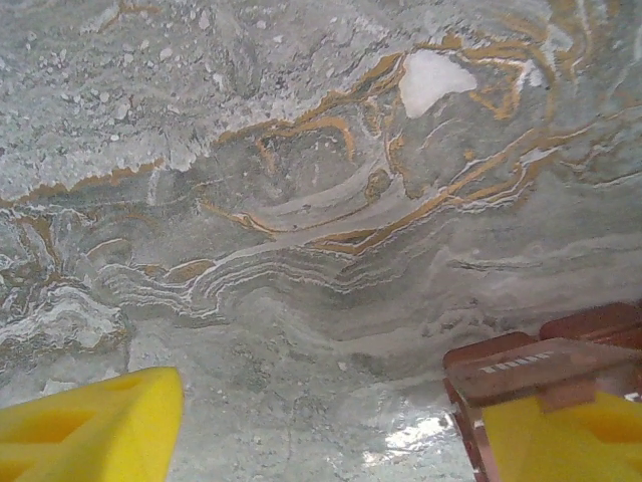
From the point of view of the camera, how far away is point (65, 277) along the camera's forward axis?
131 mm

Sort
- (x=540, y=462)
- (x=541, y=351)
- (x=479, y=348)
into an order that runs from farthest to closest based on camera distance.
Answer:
(x=479, y=348), (x=541, y=351), (x=540, y=462)

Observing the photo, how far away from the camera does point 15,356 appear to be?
135 mm

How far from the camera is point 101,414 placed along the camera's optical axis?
6.8cm

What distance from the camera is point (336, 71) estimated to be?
118 millimetres

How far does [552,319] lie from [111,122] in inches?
5.90

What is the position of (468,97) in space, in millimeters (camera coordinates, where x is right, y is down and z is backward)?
(42, -42, -114)

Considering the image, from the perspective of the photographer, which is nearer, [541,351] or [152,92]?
[541,351]

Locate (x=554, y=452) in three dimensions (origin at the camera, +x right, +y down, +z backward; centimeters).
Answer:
(3.8, 3.5, -6.4)

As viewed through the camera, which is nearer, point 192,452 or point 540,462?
point 540,462

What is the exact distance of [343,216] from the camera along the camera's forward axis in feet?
0.394

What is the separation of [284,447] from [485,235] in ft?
0.300

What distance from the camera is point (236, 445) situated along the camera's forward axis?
0.419 feet

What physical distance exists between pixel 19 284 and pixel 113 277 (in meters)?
0.035

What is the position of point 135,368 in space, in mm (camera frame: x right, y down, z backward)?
(-63, 42, -130)

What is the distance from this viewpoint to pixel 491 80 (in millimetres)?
113

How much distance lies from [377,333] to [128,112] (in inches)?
4.16

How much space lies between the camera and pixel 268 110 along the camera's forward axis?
0.121 metres

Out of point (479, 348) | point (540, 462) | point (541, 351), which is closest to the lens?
point (540, 462)

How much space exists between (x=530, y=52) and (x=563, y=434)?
3.95 inches

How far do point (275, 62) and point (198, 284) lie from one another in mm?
73

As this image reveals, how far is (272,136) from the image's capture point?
0.121 metres

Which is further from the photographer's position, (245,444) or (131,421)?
(245,444)
